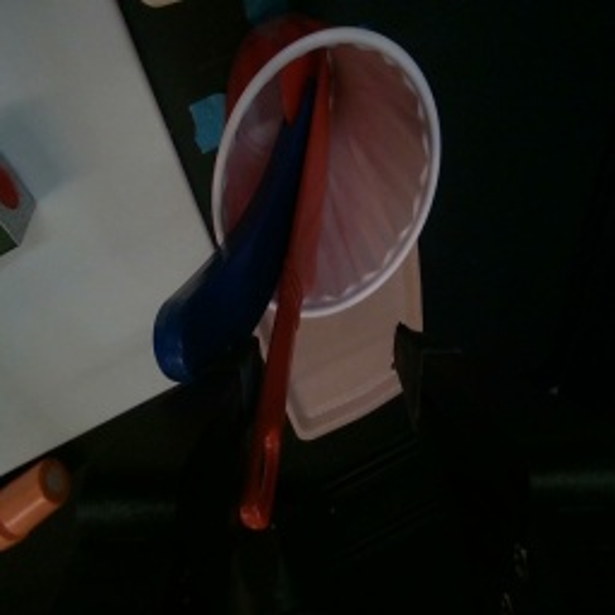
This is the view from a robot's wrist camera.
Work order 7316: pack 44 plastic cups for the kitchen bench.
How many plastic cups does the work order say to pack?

The work order says to pack 44 plastic cups.

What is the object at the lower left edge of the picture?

An orange cylindrical object

How much distance lies between the point @ (279, 363) and the point @ (229, 277), point to point, in inches?

1.2 inches

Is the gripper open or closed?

The gripper is open.

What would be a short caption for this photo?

Blue and red utensils in a cup

Estimate depth: the point @ (279, 363). (Unit: inches)

5.4 inches

